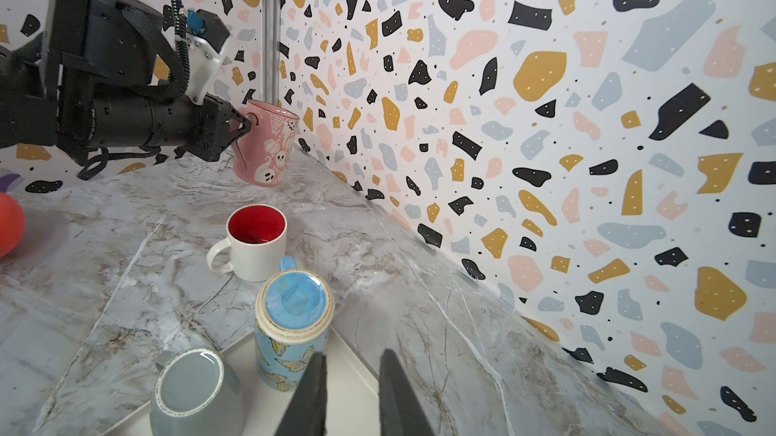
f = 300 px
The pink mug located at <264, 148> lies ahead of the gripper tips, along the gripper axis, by 39 cm.
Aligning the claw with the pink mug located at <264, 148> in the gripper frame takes 14 cm to the left and 6 cm down.
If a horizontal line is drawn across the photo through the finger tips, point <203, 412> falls below it.
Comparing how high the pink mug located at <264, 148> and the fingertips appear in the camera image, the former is higher.
